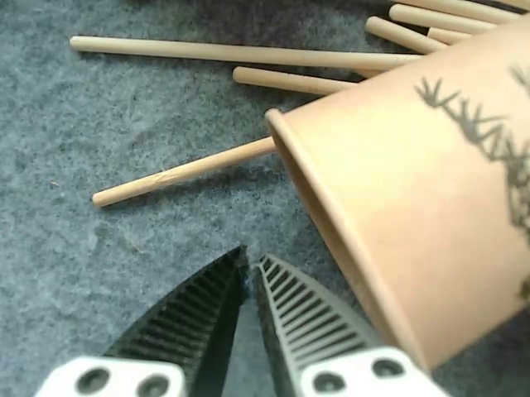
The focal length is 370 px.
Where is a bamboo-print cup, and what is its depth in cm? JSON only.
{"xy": [407, 163], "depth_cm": 6.6}
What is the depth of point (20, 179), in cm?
14.9
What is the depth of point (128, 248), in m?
0.142
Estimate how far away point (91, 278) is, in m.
0.142
